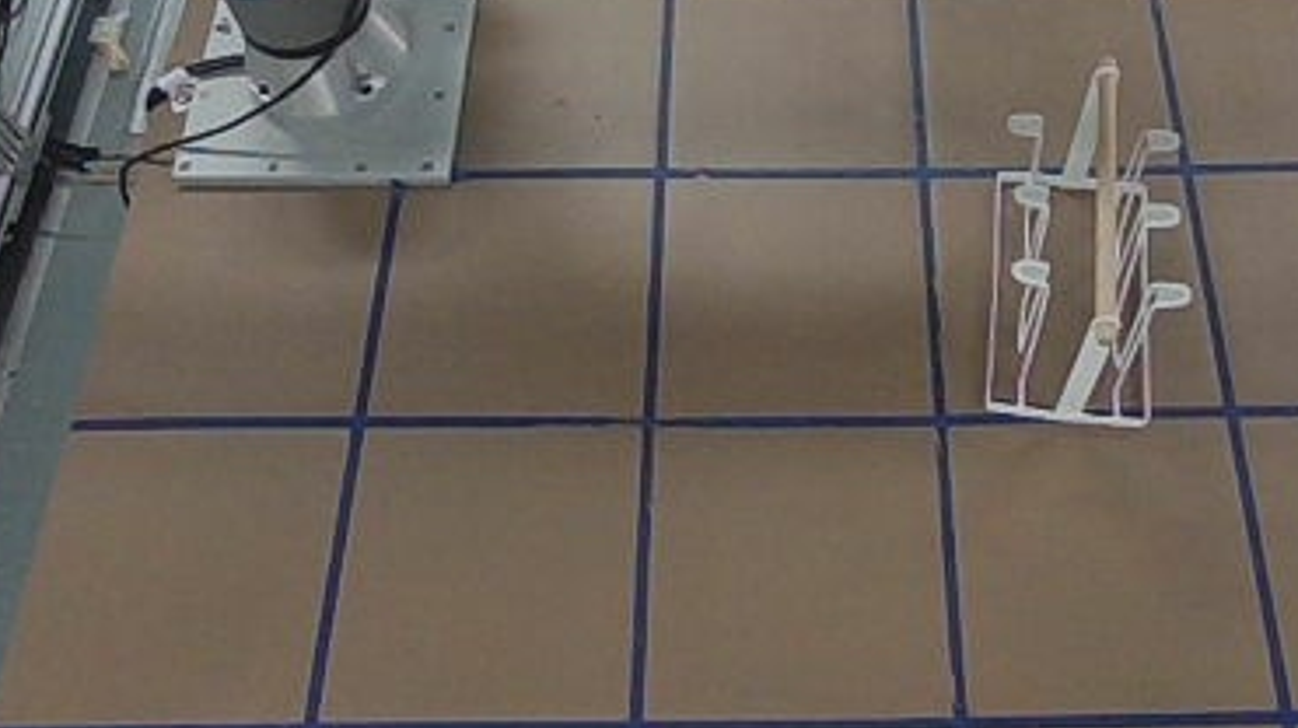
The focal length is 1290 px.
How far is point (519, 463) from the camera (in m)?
1.047
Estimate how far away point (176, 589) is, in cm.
99.9
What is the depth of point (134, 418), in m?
1.063
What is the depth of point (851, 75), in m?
1.235
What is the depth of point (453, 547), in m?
1.012
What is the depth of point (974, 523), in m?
1.020
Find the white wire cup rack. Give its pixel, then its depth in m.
(1065, 302), 1.112 m
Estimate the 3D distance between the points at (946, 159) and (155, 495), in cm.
72.5
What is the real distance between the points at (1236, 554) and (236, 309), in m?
0.852
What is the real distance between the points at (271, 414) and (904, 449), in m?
0.521
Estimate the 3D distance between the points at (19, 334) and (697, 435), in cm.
144.8
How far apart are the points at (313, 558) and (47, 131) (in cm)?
137.5
